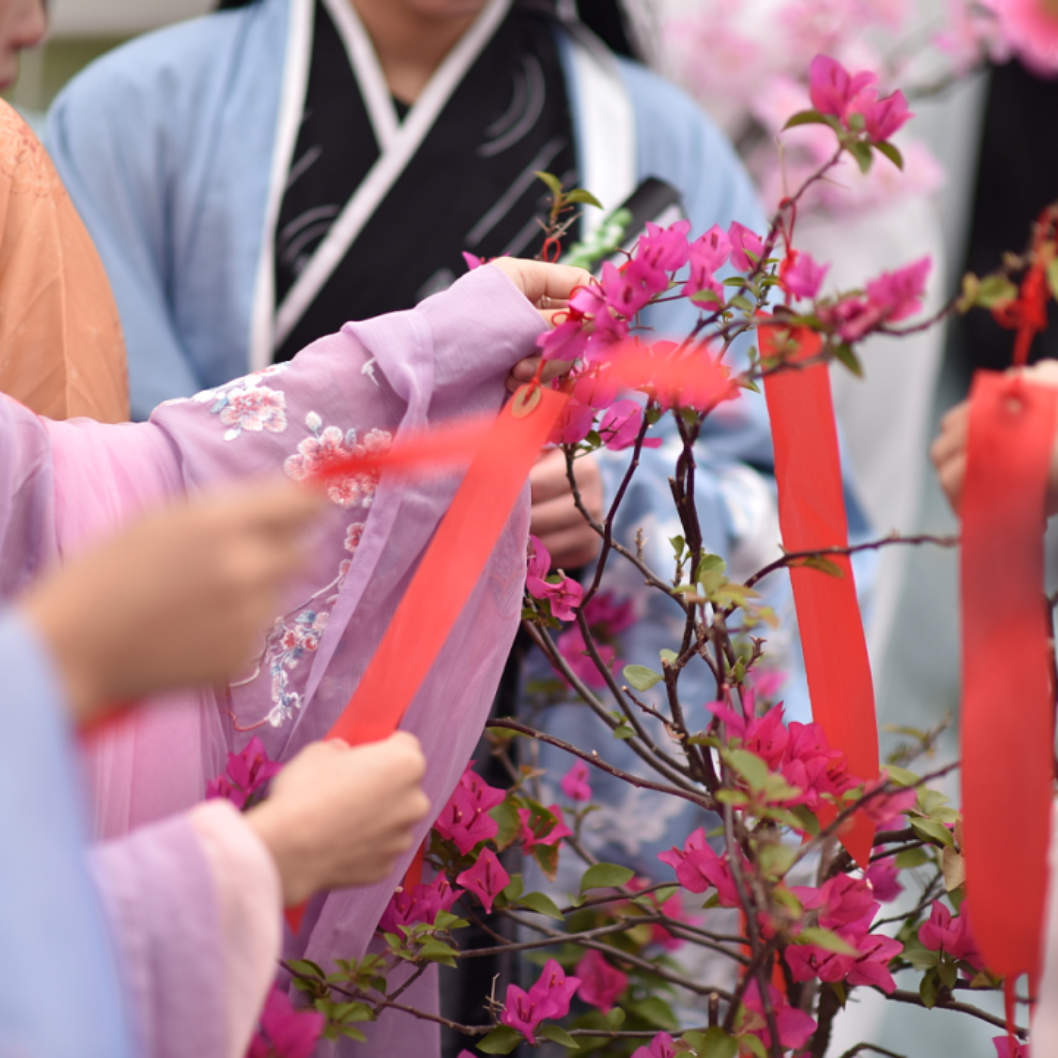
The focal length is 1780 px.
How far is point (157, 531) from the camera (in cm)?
71.0
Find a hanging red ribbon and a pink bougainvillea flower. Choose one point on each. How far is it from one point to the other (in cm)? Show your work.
Hanging red ribbon: pixel (1008, 671), depth ≈ 82.1 cm
Pink bougainvillea flower: pixel (470, 812), depth ≈ 101.6 cm
Gap across the image ≈ 27.2 cm
Depth gap = 101.6 − 82.1 = 19.5 cm
Straight-line distance = √(gap across the image² + depth gap²) = √(27.2² + 19.5²) = 33.5 cm
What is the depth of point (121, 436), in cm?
98.5
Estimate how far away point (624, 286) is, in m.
0.881
